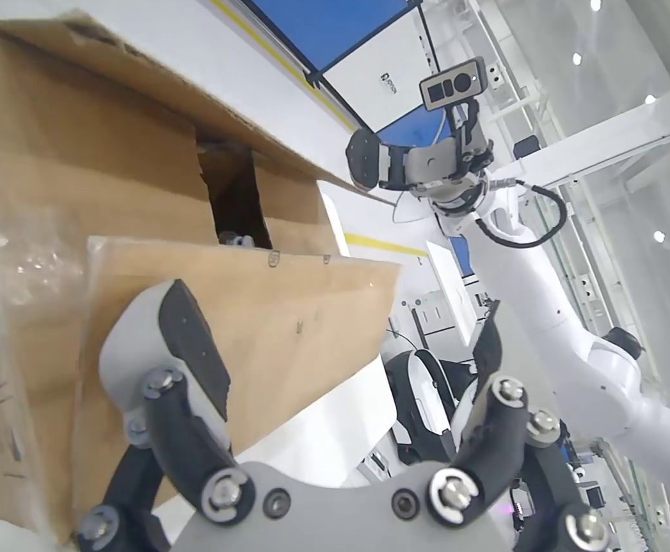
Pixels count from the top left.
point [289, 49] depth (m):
2.6
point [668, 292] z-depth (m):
6.4
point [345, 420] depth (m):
0.6
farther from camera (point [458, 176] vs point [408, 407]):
point [408, 407]
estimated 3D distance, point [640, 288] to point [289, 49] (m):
8.9
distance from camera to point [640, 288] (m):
6.7
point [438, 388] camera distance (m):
2.2
